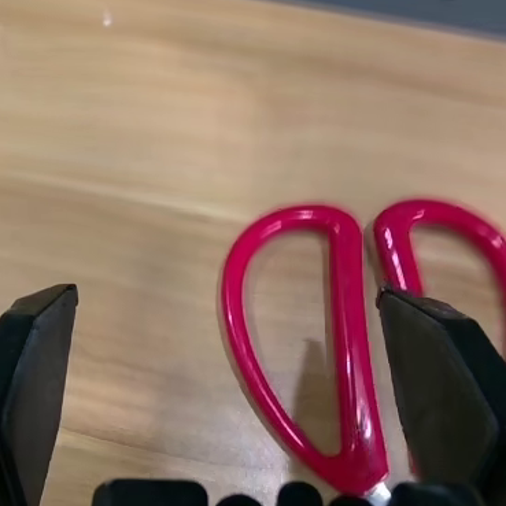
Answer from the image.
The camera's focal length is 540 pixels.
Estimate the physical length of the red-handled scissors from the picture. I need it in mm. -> approximately 75 mm
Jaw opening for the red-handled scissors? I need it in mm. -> approximately 36 mm
